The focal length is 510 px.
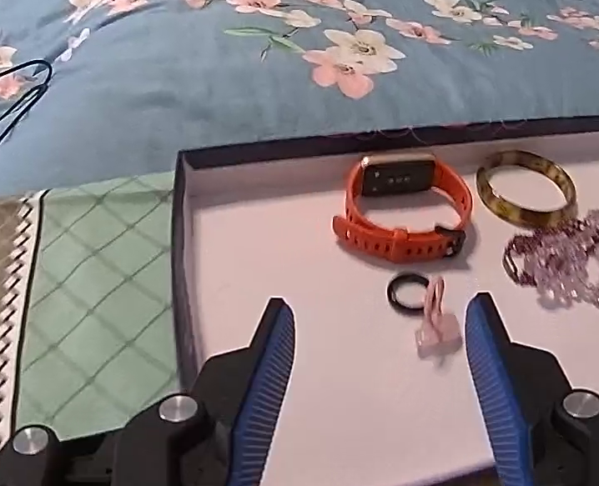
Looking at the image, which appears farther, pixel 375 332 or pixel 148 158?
pixel 148 158

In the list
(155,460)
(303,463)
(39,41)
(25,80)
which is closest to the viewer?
(155,460)

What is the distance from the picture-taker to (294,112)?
0.466m

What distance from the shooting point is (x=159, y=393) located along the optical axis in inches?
7.90

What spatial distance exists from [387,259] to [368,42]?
400mm

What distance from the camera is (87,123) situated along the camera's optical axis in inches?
16.85

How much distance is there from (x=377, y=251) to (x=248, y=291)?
0.064 metres

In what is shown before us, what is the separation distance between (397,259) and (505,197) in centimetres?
8.9

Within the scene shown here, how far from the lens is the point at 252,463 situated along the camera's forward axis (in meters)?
0.081

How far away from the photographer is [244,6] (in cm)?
58.0

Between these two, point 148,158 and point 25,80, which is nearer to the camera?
point 148,158

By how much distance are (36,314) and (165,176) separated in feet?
0.371

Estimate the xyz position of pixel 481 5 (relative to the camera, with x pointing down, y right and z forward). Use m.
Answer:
(-0.413, 0.312, 0.787)

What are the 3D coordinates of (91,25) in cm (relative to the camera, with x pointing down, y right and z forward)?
(-27.0, -28.1, 58.9)

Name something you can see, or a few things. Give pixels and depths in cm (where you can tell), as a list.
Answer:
- orange smartwatch [403, 209]: 27.5 cm
- black ring [405, 290]
- white tray [240, 259]: 25.1 cm
- purple bead bracelet [566, 259]
- tortoiseshell bangle [526, 188]

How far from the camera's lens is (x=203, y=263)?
0.819 feet

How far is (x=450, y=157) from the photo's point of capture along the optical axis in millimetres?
293

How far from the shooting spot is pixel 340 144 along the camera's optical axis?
0.277m
